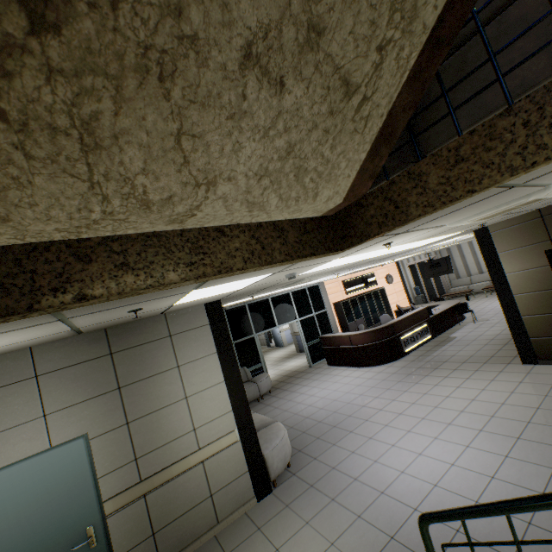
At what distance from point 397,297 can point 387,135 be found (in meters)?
15.2

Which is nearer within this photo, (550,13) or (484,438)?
(550,13)

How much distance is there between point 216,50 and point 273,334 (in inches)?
740

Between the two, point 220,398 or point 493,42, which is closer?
point 493,42

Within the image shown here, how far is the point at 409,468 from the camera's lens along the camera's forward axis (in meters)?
4.17

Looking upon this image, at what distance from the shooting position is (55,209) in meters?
1.04

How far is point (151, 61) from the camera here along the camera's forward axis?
880 mm

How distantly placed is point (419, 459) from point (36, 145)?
18.4ft

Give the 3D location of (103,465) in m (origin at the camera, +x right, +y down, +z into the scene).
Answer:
(-2.22, 2.45, 3.57)

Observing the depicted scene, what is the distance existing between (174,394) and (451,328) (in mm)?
11078

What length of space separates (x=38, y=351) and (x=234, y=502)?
3540 mm

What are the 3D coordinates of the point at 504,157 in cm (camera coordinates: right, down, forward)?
(107, -55, 129)

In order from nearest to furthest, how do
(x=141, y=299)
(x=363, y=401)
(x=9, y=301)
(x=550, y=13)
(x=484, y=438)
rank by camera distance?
(x=9, y=301) → (x=550, y=13) → (x=141, y=299) → (x=484, y=438) → (x=363, y=401)

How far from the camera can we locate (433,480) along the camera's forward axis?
3.81m

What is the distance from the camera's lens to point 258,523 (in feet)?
13.0

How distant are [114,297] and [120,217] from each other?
1.37 ft

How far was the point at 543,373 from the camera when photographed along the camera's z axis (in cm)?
571

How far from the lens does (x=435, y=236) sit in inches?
197

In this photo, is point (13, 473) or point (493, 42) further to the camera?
point (13, 473)

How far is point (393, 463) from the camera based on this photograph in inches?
172

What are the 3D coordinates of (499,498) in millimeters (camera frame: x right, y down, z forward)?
(2653, 2633, 3271)

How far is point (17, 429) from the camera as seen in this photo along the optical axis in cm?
325

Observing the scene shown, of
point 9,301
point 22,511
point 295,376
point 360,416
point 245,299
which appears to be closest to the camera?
point 9,301
